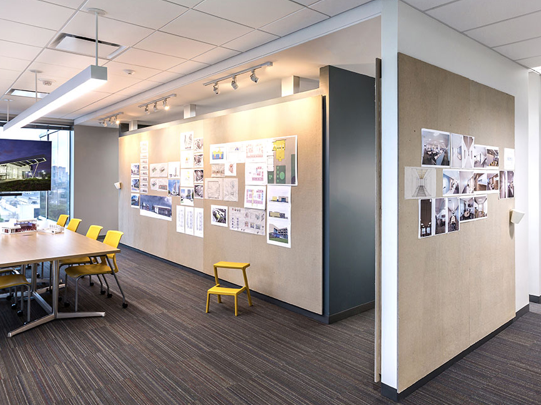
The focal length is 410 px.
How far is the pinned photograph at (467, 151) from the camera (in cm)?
354.1
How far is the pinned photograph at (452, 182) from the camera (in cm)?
335.7
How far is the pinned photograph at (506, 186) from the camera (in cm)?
414.8
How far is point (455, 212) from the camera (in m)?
3.384
